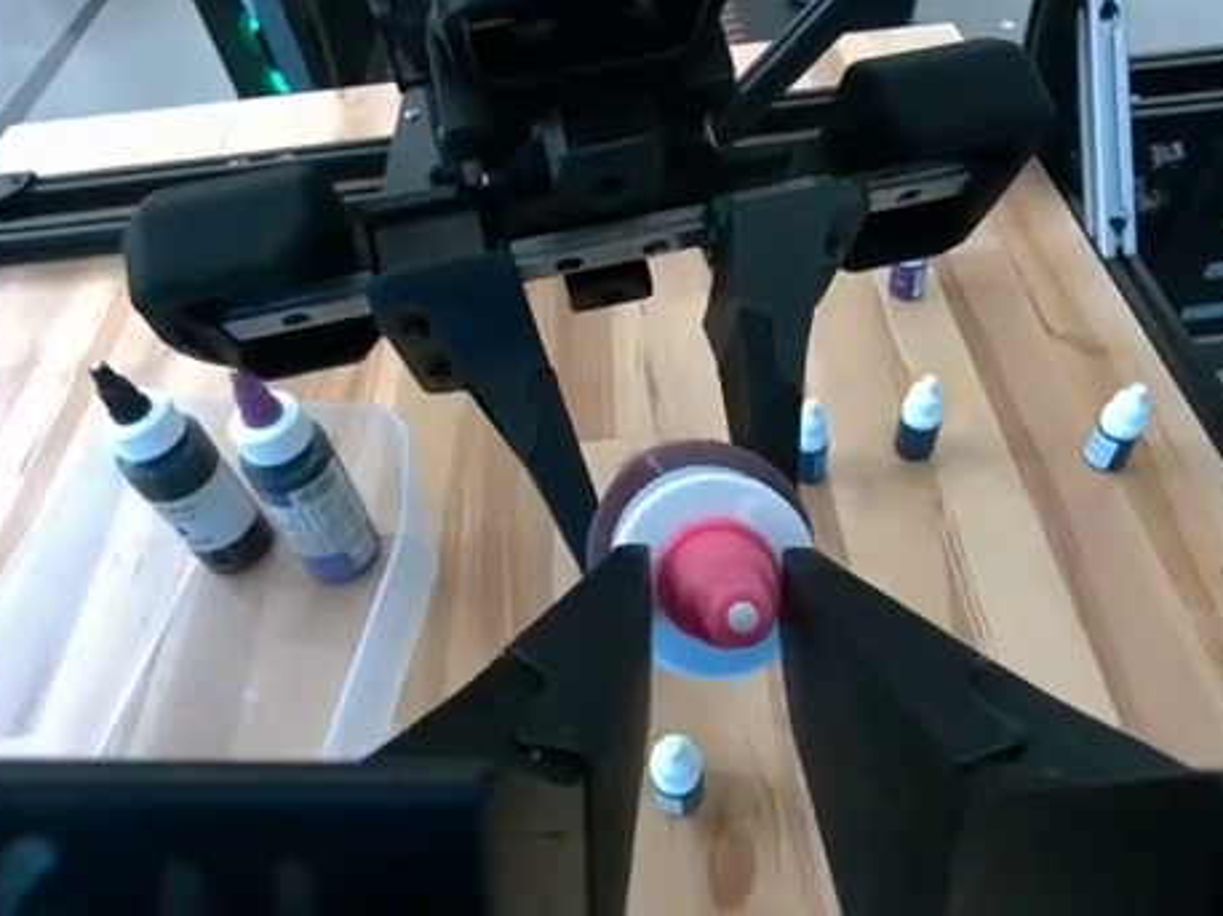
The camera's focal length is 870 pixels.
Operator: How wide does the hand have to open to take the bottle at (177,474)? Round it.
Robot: It's about 3 centimeters across.
